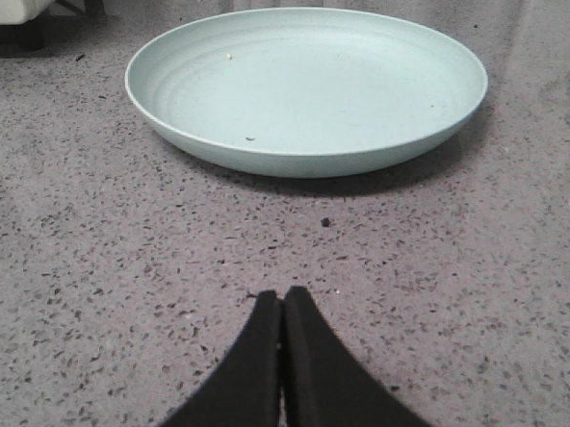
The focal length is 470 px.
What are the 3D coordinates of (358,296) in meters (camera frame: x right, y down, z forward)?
(0.027, 0.030, 0.172)

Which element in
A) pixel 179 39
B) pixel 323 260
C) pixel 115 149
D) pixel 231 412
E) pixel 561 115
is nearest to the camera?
pixel 231 412

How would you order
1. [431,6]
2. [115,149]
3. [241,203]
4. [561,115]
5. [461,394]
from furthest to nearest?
1. [431,6]
2. [561,115]
3. [115,149]
4. [241,203]
5. [461,394]

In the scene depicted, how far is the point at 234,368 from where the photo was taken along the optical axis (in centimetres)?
8.0

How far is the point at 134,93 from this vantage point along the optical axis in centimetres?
24.9

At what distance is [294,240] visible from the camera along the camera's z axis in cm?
19.5

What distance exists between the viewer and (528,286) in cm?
17.6

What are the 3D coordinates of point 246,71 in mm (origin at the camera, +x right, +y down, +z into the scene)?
(-26, -96, 316)

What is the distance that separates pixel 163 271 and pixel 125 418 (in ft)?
0.19

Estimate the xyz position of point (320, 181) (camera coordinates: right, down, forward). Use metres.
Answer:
(0.017, -0.016, 0.227)

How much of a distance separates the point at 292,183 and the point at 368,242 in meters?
0.05

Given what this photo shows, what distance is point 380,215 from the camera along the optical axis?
20.7cm

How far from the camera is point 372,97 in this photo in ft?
0.94

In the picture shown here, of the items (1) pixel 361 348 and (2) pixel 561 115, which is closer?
(1) pixel 361 348

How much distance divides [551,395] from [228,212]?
0.14 metres

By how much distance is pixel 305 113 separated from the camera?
0.27 m

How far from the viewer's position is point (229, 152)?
0.20 m

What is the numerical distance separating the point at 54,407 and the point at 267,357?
93 millimetres

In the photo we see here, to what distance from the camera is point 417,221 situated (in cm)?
20.4

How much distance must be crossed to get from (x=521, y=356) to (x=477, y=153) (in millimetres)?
122

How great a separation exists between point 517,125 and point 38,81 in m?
0.30

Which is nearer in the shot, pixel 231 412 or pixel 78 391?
pixel 231 412
